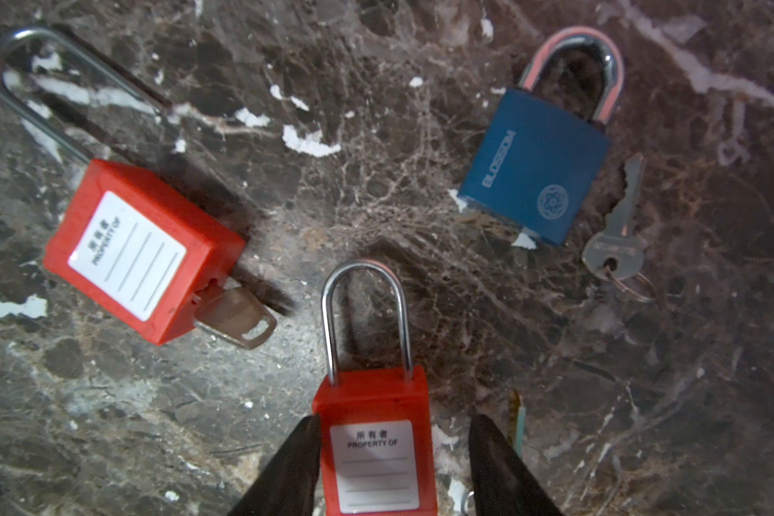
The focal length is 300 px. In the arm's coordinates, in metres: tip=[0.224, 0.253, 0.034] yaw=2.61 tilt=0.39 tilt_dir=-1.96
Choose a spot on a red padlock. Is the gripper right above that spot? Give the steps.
Red padlock: pixel (375, 459)
Going straight down, the gripper lands at: (389, 423)
Gap right in the picture: about -0.005 m
Gap up in the picture: about -0.012 m
Picture right, in the arm's axes = (cos(yaw), sin(yaw)) = (cos(2.61), sin(2.61)) = (-0.862, 0.507)
Picture up, in the arm's axes = (-sin(yaw), cos(yaw)) = (-0.507, -0.862)
Move = gap right * picture right + gap up * picture up = -0.005 * (-0.862, 0.507) + (-0.012) * (-0.507, -0.862) = (0.010, 0.008) m
Target = tip + move = (0.224, 0.253) + (0.010, 0.008) = (0.234, 0.261) m
Length of the move = sqrt(0.010^2 + 0.008^2) = 0.013 m
Lined up (within 0.02 m)? 0.013 < 0.02, so yes
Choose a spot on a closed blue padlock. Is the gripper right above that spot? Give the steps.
Closed blue padlock: pixel (536, 170)
Going straight down, the gripper lands at: (389, 423)
Gap right in the picture: about 0.045 m
Gap up in the picture: about 0.077 m
Picture right, in the arm's axes = (cos(yaw), sin(yaw)) = (cos(2.61), sin(2.61)) = (-0.862, 0.507)
Picture up, in the arm's axes = (-sin(yaw), cos(yaw)) = (-0.507, -0.862)
Move = gap right * picture right + gap up * picture up = 0.045 * (-0.862, 0.507) + 0.077 * (-0.507, -0.862) = (-0.078, -0.044) m
Target = tip + move = (0.224, 0.253) + (-0.078, -0.044) = (0.146, 0.209) m
Length of the move = sqrt((-0.078)^2 + (-0.044)^2) = 0.090 m
Lined up (within 0.02 m)? 0.090 >= 0.02, so no
